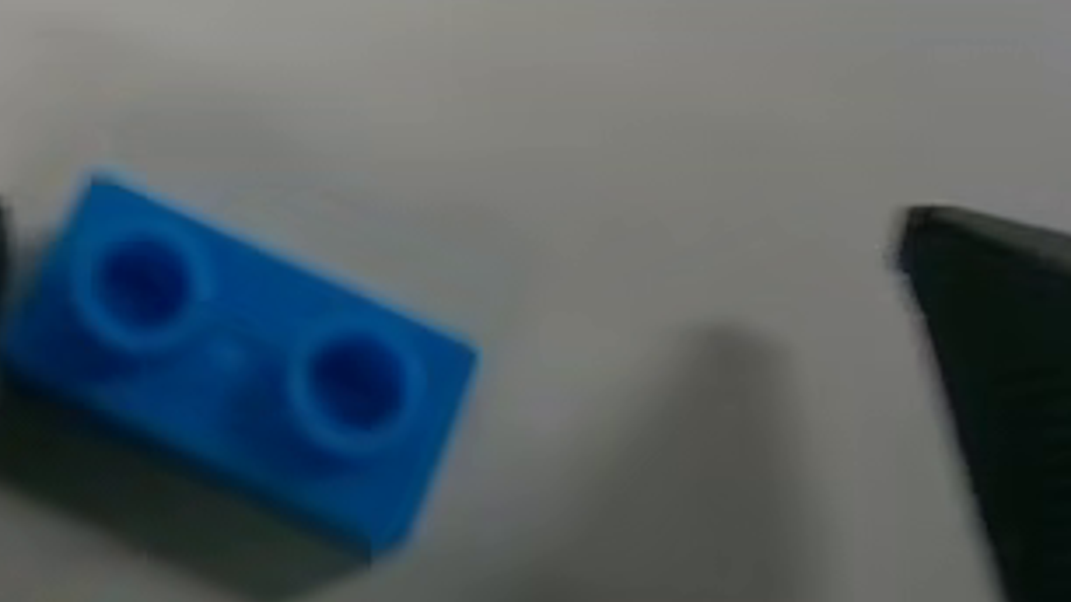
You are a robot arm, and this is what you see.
the small blue block span:
1.2 inches.
the small blue block width estimate:
0.6 inches.
